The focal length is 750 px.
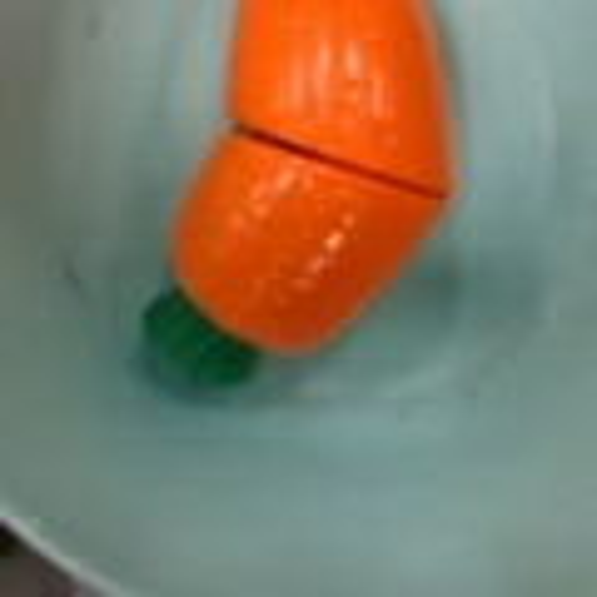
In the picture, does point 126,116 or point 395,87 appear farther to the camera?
point 126,116

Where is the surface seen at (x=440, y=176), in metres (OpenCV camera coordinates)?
(0.017, -0.021, 0.106)

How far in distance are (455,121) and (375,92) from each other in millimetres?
39

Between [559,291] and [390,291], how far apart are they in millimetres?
31

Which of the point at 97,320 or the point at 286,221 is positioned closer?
the point at 286,221

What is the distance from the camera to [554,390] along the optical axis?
0.134 meters

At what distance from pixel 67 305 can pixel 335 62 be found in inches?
2.33

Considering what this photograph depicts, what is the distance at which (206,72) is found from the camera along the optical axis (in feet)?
0.427

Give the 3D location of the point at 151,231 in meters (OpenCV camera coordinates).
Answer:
(-0.030, -0.016, 0.134)

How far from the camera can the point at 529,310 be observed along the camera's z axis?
0.458ft

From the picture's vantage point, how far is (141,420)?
0.413 ft

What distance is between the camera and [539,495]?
122mm

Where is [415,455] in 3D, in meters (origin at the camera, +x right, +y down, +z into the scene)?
(0.017, 0.024, 0.135)

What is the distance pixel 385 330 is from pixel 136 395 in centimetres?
4.7

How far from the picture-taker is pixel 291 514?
124 mm

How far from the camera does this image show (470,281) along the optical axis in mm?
141

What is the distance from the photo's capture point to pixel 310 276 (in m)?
0.108

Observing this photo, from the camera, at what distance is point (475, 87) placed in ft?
0.441

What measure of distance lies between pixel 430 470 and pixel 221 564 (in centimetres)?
4.0
